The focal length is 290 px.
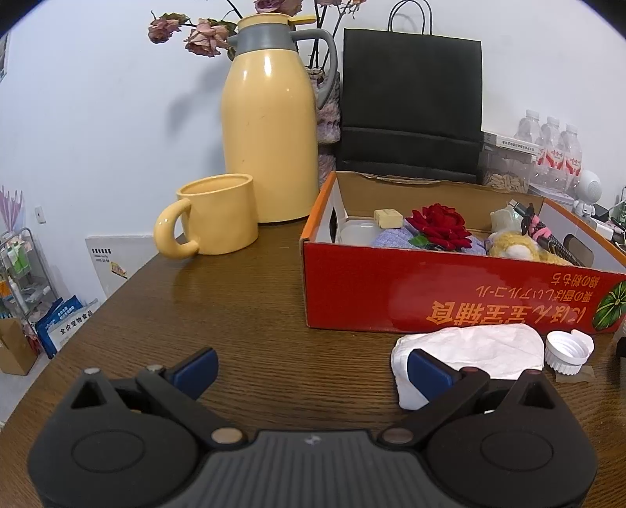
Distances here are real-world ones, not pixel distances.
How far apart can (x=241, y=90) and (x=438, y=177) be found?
0.364m

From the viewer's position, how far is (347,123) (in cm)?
46.5

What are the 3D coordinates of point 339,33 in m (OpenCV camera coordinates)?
(0.054, -0.522, 0.440)

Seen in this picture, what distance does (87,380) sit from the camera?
0.232ft

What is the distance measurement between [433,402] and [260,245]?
0.303 meters

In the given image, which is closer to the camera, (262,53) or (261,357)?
(261,357)

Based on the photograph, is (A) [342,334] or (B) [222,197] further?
(B) [222,197]

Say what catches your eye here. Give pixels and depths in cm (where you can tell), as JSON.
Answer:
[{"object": "small white flip cap", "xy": [569, 349]}, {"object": "yellow thermos", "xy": [270, 129], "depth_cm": 33.8}, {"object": "white crumpled cloth", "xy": [469, 353], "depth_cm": 16.8}, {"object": "red cardboard box", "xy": [449, 296], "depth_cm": 18.1}, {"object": "black paper bag", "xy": [411, 105], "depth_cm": 42.2}]

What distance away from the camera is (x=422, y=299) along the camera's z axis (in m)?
0.185

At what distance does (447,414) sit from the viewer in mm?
67

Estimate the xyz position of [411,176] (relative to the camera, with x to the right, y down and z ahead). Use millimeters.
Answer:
(179, -192, 485)

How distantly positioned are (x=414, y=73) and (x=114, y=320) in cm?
56.6

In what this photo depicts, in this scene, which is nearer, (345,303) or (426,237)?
(345,303)

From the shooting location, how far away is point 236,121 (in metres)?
0.334

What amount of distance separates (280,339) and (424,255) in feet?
0.386

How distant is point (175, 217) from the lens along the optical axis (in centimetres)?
27.7

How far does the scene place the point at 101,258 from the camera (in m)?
0.906

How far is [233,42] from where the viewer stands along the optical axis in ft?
1.000
